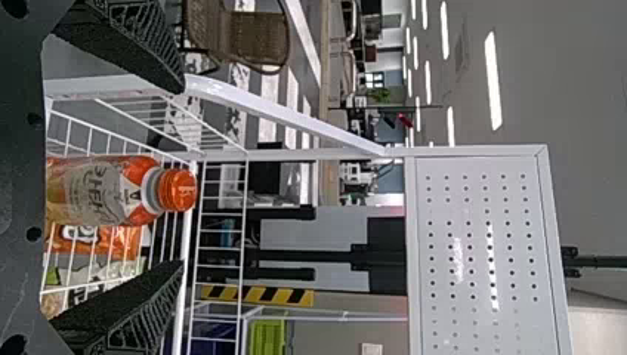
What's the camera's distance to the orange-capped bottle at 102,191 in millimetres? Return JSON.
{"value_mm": 268}
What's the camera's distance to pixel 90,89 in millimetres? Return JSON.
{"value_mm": 272}
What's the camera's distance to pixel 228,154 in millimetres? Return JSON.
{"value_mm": 513}
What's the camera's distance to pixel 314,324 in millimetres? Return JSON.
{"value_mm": 2008}
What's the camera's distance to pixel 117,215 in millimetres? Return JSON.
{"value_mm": 270}
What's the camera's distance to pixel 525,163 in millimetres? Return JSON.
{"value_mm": 433}
